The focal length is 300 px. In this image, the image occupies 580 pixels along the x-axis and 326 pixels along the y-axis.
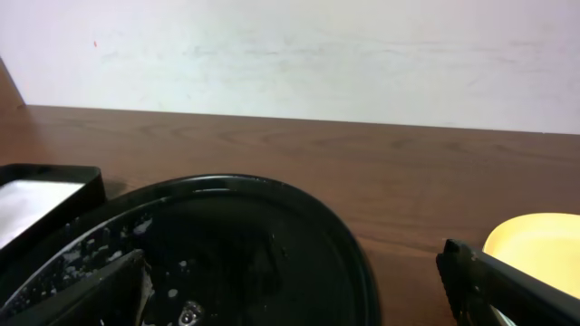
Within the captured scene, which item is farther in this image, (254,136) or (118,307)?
(254,136)

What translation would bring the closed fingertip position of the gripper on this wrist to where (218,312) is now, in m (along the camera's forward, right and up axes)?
(0.159, -0.059, -0.096)

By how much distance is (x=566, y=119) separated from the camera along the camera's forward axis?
486 mm

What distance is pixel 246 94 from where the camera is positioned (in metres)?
0.641

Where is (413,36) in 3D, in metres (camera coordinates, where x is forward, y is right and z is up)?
(0.494, 0.214, 0.212)

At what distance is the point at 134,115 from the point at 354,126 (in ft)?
1.739

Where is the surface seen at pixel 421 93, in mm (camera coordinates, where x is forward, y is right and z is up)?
(533, 245, 124)

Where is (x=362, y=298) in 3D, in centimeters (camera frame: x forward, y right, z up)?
(24.2, 6.3, -11.3)

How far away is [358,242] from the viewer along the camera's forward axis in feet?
0.973

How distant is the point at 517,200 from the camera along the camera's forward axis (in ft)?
1.168

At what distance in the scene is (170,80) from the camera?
0.680 metres

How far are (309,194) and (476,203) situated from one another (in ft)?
0.676

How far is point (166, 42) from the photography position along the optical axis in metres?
0.635

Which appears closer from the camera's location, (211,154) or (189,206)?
(189,206)

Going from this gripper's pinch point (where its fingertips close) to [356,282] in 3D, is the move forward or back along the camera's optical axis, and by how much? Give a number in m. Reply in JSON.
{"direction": "forward", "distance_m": 0.163}

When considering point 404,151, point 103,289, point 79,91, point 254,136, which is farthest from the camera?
point 79,91

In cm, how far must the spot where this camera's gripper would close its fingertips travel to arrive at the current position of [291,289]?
19.3

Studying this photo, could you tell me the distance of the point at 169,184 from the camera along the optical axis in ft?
1.329

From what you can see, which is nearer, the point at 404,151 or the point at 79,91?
the point at 404,151

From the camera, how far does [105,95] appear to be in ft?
2.499

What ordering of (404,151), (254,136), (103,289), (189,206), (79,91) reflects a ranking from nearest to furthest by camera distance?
1. (103,289)
2. (189,206)
3. (404,151)
4. (254,136)
5. (79,91)

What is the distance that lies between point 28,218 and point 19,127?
1.588ft

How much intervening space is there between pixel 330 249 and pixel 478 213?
0.186m

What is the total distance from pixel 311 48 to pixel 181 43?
28.4 cm

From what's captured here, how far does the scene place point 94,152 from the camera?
55.4 centimetres

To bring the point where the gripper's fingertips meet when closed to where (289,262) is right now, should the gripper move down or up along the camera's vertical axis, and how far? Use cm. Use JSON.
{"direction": "down", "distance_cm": 6.6}

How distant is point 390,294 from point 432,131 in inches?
14.49
